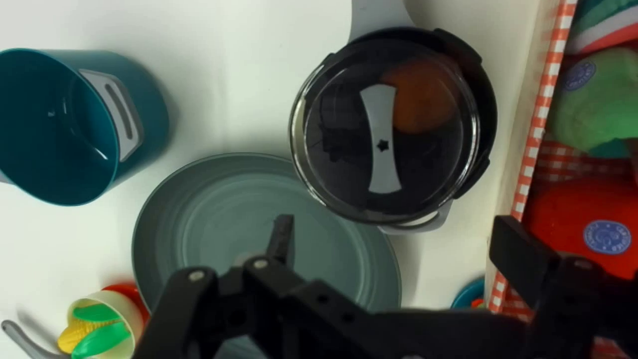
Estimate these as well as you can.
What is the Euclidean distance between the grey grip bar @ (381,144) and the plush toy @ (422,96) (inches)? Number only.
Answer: 1.4
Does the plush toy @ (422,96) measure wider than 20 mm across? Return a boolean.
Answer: true
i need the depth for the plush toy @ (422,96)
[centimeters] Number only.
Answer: 21.0
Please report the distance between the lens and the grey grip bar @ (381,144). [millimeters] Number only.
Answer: 216
